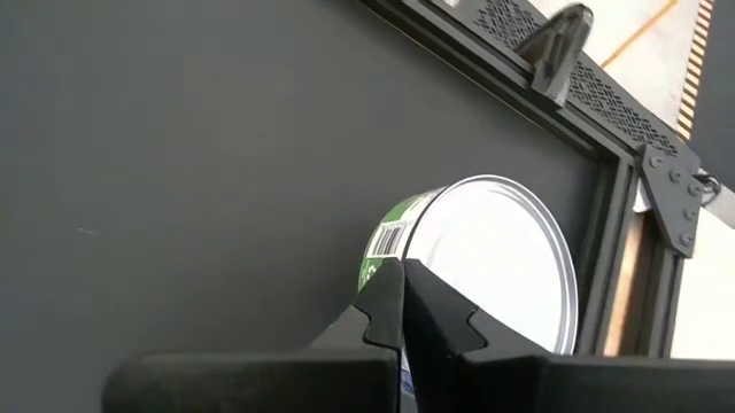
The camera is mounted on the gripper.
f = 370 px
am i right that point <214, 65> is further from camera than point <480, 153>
No
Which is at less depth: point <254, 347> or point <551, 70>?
Point <254, 347>
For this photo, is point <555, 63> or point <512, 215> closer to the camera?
Point <512, 215>
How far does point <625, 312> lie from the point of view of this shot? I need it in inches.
About 9.6 in
